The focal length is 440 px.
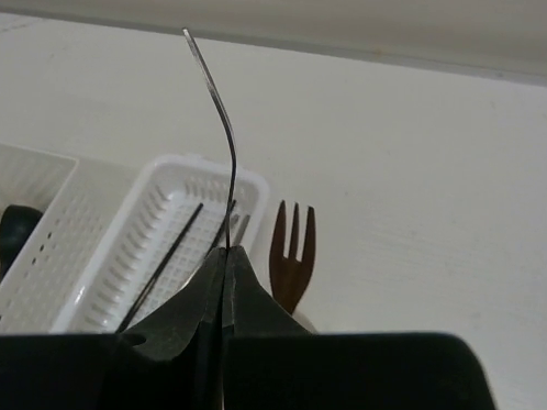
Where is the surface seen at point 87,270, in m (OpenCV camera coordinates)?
(-0.129, 0.046, 0.292)

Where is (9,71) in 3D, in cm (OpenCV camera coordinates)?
(-30.0, -15.1, 47.0)

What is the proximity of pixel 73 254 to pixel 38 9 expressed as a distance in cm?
43.6

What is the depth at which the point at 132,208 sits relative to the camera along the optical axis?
0.321m

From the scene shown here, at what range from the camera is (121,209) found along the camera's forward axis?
31.7 centimetres

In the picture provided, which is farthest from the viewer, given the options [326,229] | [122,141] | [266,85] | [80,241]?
[266,85]

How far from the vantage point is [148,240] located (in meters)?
0.344

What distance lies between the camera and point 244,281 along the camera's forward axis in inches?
4.23

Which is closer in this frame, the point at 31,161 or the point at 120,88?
the point at 31,161

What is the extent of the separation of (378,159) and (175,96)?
210 millimetres

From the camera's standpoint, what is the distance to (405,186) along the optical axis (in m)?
0.364

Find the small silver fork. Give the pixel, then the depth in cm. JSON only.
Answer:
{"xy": [221, 121], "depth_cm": 41.2}

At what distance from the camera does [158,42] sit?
1.575ft

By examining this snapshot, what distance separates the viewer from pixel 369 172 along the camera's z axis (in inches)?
14.71

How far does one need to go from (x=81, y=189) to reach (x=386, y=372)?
0.914ft

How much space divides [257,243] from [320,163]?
94mm

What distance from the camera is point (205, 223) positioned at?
35.0cm

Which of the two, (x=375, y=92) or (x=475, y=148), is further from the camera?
(x=375, y=92)

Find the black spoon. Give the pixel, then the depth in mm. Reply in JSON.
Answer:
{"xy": [15, 231], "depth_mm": 307}

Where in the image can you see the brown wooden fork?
[291, 258]
